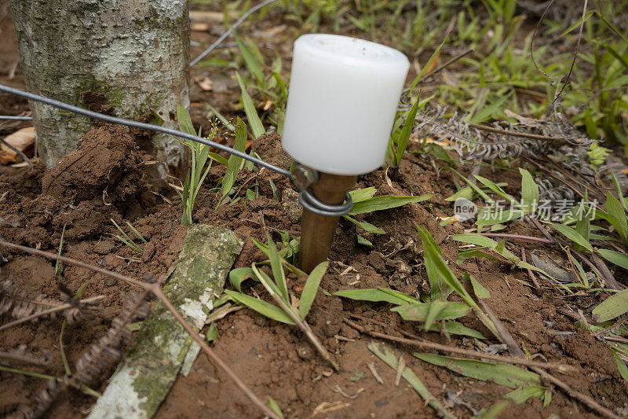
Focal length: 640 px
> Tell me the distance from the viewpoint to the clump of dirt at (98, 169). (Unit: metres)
0.364 metres
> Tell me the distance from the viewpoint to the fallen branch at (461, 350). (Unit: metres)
0.317 metres
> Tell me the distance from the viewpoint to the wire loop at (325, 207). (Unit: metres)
0.304 metres
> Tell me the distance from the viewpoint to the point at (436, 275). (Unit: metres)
0.342 metres
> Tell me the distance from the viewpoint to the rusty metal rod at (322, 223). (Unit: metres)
0.316 metres
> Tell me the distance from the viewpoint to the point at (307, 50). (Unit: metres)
0.271 metres
